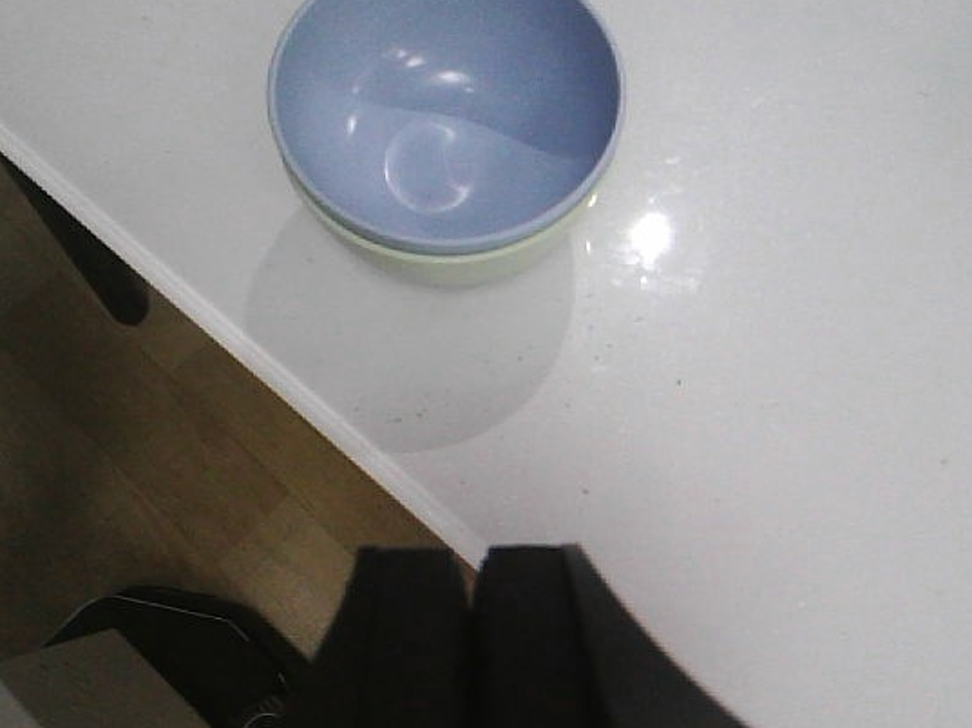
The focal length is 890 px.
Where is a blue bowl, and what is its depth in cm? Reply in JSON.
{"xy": [446, 91], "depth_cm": 39.7}
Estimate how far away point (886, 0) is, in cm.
44.3
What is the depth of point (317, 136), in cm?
36.6
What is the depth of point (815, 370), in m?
0.365
